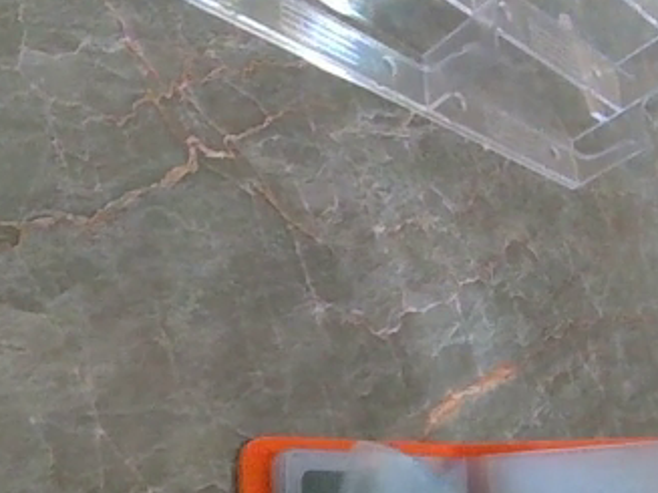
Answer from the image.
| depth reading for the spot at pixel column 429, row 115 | 27.5 cm |
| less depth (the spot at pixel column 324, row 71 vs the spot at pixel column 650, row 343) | the spot at pixel column 324, row 71 |
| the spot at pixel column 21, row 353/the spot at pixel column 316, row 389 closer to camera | the spot at pixel column 21, row 353 |
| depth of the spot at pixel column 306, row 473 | 18.2 cm |
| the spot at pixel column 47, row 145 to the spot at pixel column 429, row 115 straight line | 14.4 cm |
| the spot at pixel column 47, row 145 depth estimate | 16.8 cm |
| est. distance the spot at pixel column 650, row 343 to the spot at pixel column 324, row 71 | 20.1 cm |
